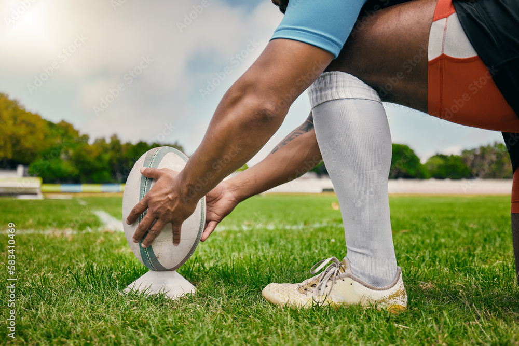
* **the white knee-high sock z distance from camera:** 83 cm
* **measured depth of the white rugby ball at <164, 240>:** 93 cm
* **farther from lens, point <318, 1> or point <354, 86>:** Point <354, 86>
